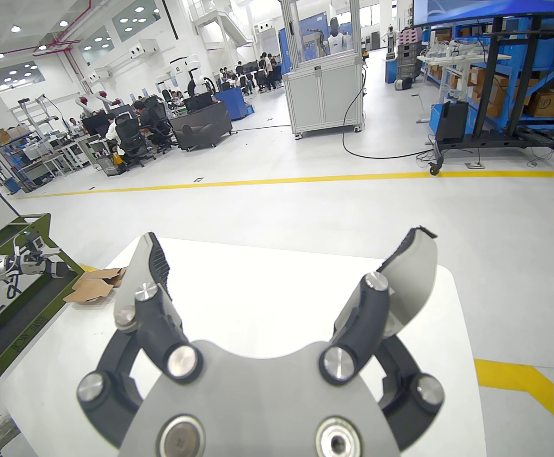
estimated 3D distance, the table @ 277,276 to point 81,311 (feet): 2
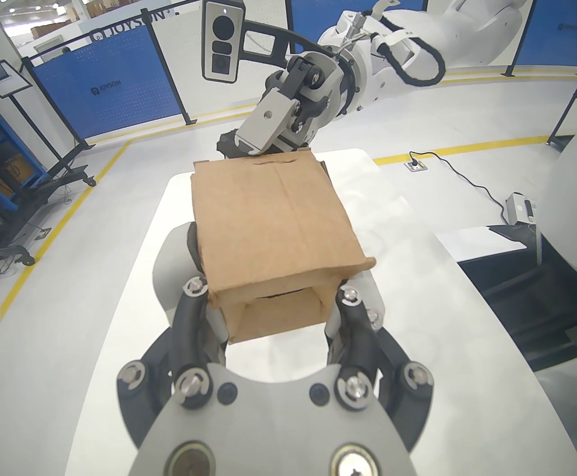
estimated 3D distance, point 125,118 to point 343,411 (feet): 12
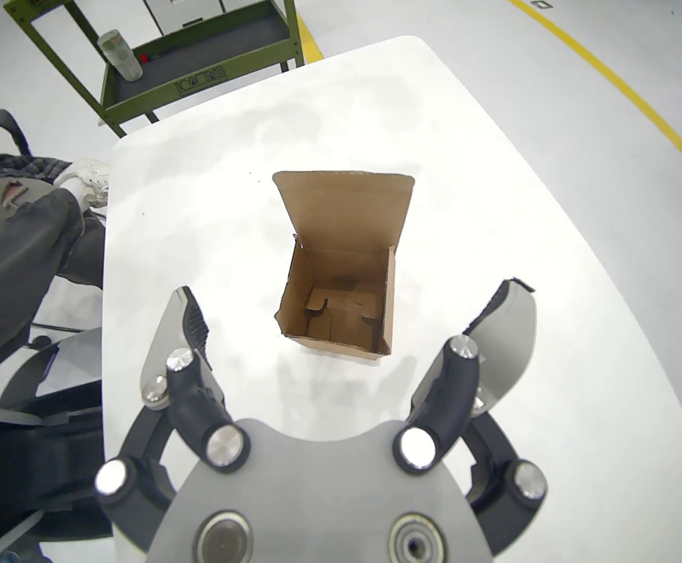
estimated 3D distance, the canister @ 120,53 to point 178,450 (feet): 3
